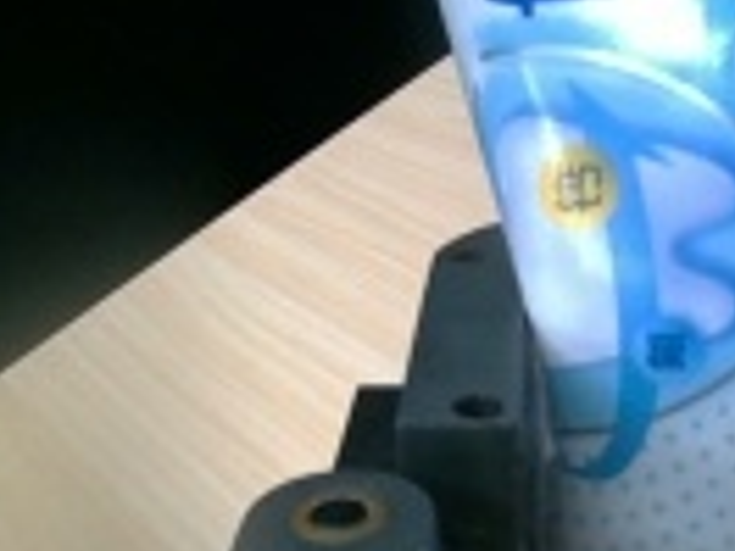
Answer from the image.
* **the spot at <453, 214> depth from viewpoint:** 43.6 centimeters
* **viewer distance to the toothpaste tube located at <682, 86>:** 8.0 centimeters
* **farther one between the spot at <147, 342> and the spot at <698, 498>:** the spot at <147, 342>
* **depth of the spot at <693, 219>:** 8.1 centimeters
